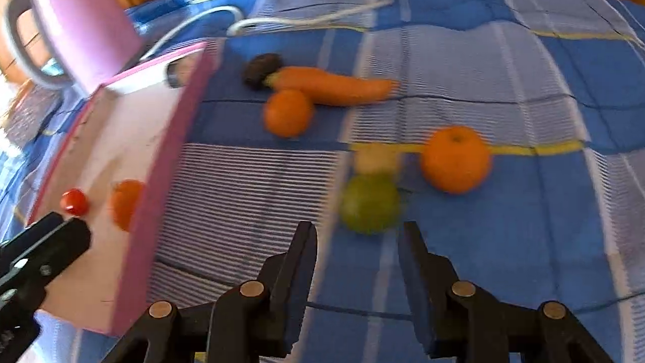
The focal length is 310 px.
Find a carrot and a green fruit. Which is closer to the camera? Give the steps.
Carrot: pixel (336, 85), depth ≈ 23.2 cm
Green fruit: pixel (370, 202), depth ≈ 15.3 cm
Compare the depths: 15.3 < 23.2
Closer to the camera: green fruit
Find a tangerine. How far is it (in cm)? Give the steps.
Location: (288, 112)
Edge pixels: (276, 135), (299, 90)
Span in pixels = √((299 - 276)² + (135 - 90)²) = 51 px
True span ≈ 3.6 cm
Distance from the camera = focal length × true span / span in pixels = 310 × 3.6 / 51 = 21.9 cm
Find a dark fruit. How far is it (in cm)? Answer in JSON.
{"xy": [262, 67], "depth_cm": 26.4}
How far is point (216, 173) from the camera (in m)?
0.215
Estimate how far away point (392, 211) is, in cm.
15.4
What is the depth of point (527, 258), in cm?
14.0
